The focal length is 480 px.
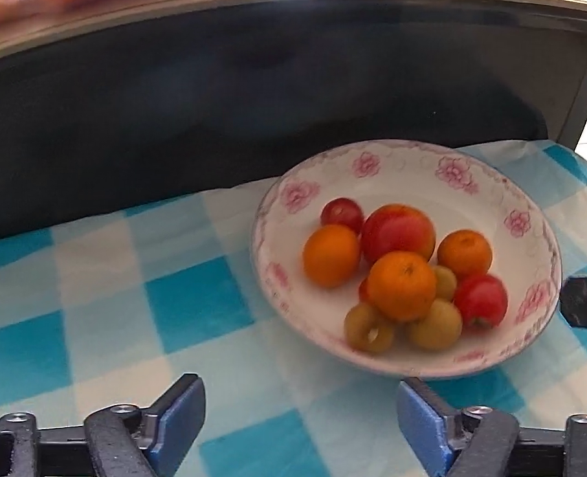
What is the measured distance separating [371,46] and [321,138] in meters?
0.08

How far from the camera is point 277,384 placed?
0.25 meters

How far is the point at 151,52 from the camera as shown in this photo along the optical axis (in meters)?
0.25

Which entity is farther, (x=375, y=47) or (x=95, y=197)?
(x=95, y=197)

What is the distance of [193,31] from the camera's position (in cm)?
24.8

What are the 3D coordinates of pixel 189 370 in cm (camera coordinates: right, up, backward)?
(-5.7, -7.1, -25.1)

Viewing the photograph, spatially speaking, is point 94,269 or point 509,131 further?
point 509,131

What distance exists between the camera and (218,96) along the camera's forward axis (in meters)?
0.29

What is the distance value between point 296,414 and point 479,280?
0.394 ft

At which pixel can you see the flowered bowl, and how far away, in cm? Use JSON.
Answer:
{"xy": [532, 226], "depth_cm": 27.9}

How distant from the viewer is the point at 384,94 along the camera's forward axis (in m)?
0.32

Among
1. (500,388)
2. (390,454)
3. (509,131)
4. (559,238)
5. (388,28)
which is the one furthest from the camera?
(509,131)

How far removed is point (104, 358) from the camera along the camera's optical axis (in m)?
0.26

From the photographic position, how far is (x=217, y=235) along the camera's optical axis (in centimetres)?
31.9

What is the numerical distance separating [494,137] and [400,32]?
143mm

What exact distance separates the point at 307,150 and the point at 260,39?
0.10 m

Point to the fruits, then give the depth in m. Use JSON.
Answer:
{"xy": [400, 265], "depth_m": 0.223}

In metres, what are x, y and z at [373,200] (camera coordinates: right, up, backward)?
(0.054, 0.026, -0.326)

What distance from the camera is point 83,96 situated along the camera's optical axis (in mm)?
261
